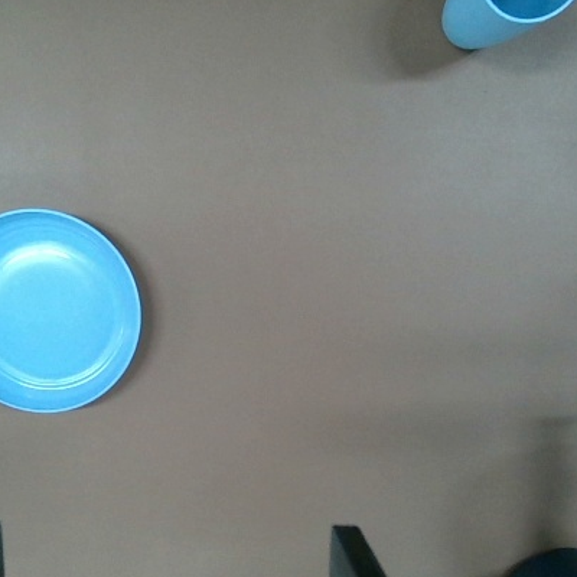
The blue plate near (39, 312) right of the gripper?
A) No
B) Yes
A) No

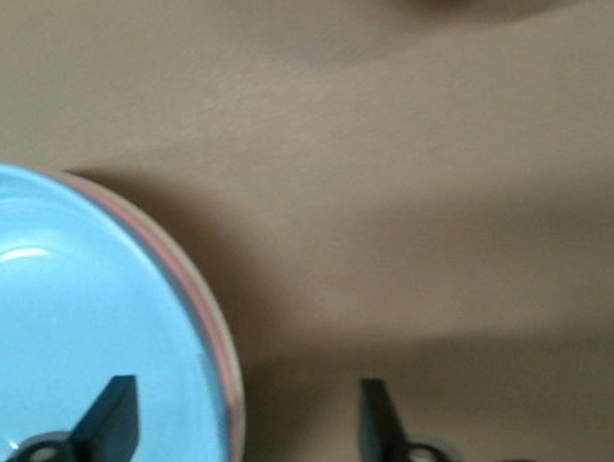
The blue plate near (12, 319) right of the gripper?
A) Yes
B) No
B) No

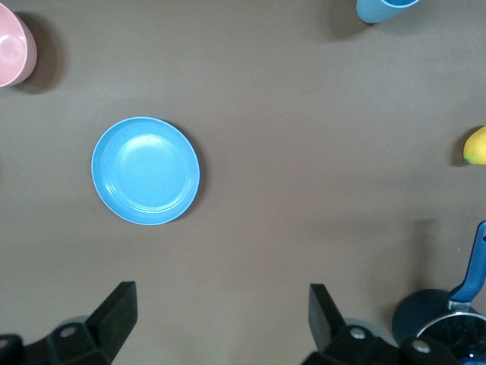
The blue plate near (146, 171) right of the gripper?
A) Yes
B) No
B) No

